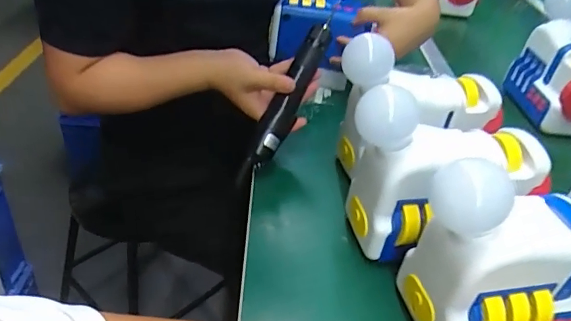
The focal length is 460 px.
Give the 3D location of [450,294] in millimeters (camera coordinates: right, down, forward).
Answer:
(143, 118, 400)

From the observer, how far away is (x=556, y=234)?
15.38 inches

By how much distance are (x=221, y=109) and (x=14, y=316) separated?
34.47 inches

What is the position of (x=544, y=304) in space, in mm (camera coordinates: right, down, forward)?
(226, 126, 405)

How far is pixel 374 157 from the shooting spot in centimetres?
50.1

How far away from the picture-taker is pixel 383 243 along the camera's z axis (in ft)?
1.635

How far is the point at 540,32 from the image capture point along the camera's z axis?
85.6cm

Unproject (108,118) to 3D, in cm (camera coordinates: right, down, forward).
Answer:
(-48.7, -11.5, 124.2)

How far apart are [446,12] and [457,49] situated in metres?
0.116

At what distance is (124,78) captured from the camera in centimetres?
62.3

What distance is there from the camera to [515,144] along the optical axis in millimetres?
502

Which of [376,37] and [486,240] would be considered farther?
[376,37]

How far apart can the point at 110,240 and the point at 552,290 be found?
0.788m

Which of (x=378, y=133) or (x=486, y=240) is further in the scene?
(x=378, y=133)

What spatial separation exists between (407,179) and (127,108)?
16.32 inches

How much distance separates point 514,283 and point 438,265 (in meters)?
0.061

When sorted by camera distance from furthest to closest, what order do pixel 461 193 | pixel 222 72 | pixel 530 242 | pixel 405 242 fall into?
1. pixel 222 72
2. pixel 405 242
3. pixel 530 242
4. pixel 461 193

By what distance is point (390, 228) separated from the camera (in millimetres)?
487

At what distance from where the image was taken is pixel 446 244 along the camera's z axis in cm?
40.2

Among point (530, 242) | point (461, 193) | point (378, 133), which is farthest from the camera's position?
point (378, 133)

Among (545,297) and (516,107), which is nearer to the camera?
(545,297)

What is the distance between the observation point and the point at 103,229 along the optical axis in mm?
904

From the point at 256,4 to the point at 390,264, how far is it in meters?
0.466
